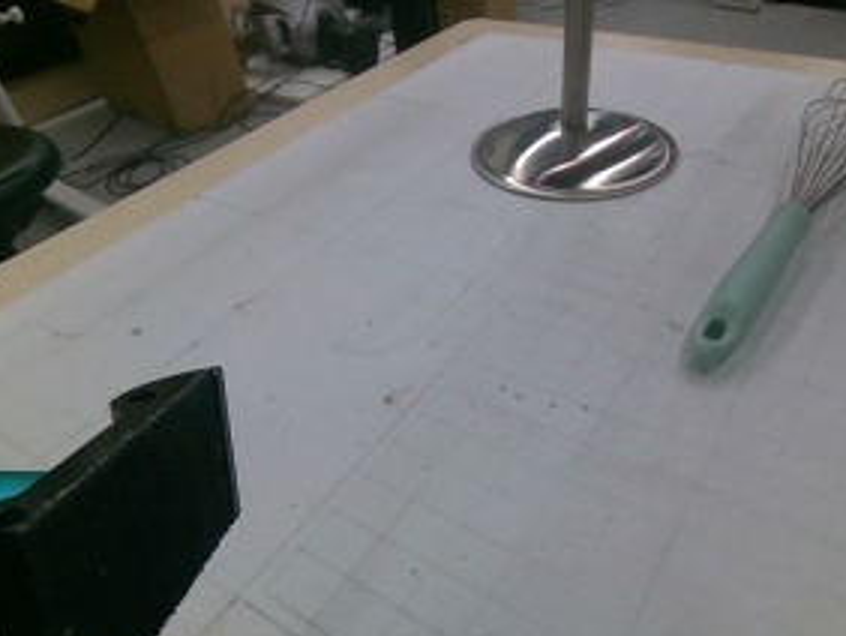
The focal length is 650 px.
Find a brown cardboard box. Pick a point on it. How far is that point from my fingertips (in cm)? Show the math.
Where the fingertips would meet: pixel (535, 403), depth ≈ 11.4 cm
Brown cardboard box: pixel (160, 52), depth ≈ 186.2 cm
Forward = object depth - fingertip depth = 186.2 - 11.4 = 174.8 cm
Right of the fingertips ≈ -93.1 cm
Down from the fingertips ≈ -89.5 cm
Total distance = sqrt(forward^2 + right^2 + down^2) = sqrt(174.8^2 + (-93.1)^2 + (-89.5)^2) = 217.3 cm
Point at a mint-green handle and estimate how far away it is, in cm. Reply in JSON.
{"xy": [739, 301], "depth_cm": 30.8}
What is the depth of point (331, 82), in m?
2.212
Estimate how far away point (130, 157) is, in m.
1.898
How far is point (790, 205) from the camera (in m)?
0.361
